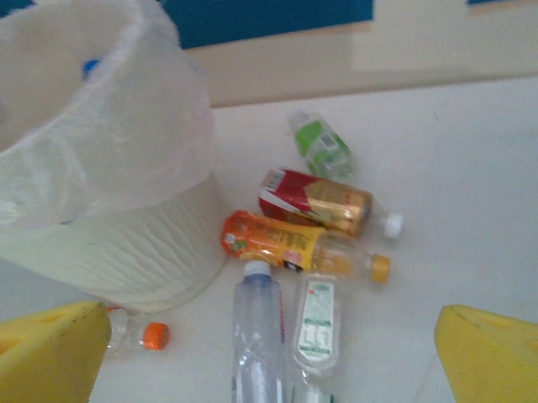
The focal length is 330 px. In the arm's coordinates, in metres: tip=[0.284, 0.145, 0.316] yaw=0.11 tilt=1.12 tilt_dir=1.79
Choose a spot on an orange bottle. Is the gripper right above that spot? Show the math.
Orange bottle: at (286, 242)
Where the gripper would land: below the image
Offset right in the image ≈ -0.036 m
Offset up in the image ≈ 0.165 m
Image right, in the arm's axes = (cos(yaw), sin(yaw)) = (cos(0.11), sin(0.11)) = (0.994, 0.110)
Image up, in the arm's axes = (-sin(yaw), cos(yaw)) = (-0.110, 0.994)
Move = offset right × image right + offset up × image up = -0.036 × (0.994, 0.110) + 0.165 × (-0.110, 0.994) = (-0.054, 0.160) m
New position = tip + move = (0.284, 0.145) + (-0.054, 0.160) = (0.230, 0.305) m
Distance to move = √((-0.054)² + 0.160²) = 0.169 m
Lined up (within 0.02 m)? 0.169 ≥ 0.02, so no
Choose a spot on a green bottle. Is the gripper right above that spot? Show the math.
Green bottle: at (324, 145)
Where the gripper would land: below the image
Offset right in the image ≈ 0.022 m
Offset up in the image ≈ 0.311 m
Image right, in the arm's axes = (cos(yaw), sin(yaw)) = (cos(0.11), sin(0.11)) = (0.994, 0.110)
Image up, in the arm's axes = (-sin(yaw), cos(yaw)) = (-0.110, 0.994)
Move = offset right × image right + offset up × image up = 0.022 × (0.994, 0.110) + 0.311 × (-0.110, 0.994) = (-0.012, 0.312) m
New position = tip + move = (0.284, 0.145) + (-0.012, 0.312) = (0.272, 0.457) m
Distance to move = √((-0.012)² + 0.312²) = 0.312 m
Lined up (within 0.02 m)? 0.312 ≥ 0.02, so no
